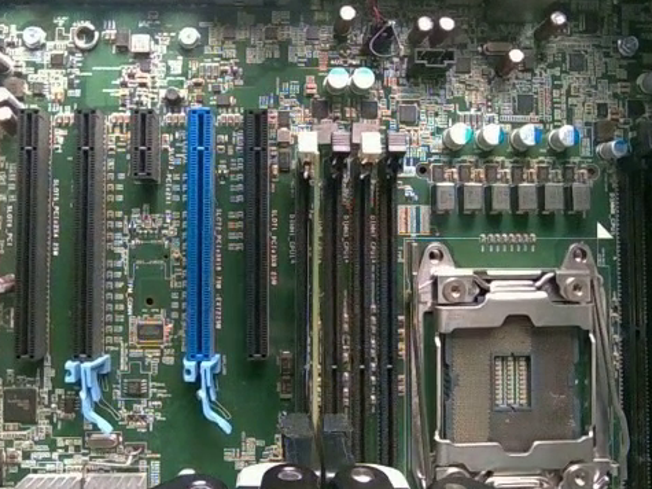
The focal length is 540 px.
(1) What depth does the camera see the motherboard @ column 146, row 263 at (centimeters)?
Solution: 19.9 cm
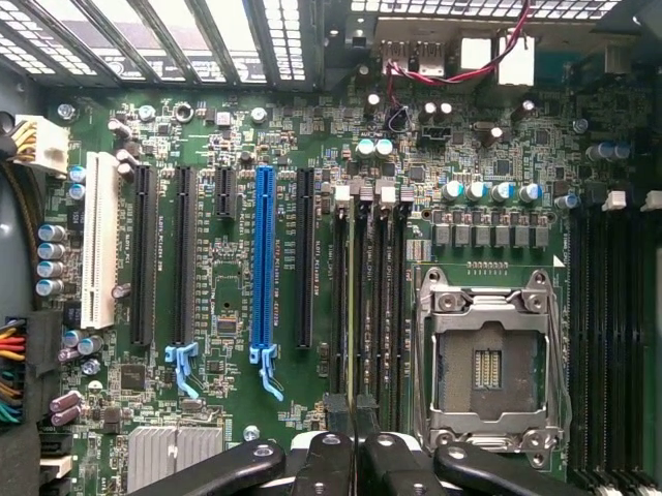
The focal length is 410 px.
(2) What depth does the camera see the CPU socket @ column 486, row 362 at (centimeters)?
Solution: 21.1 cm
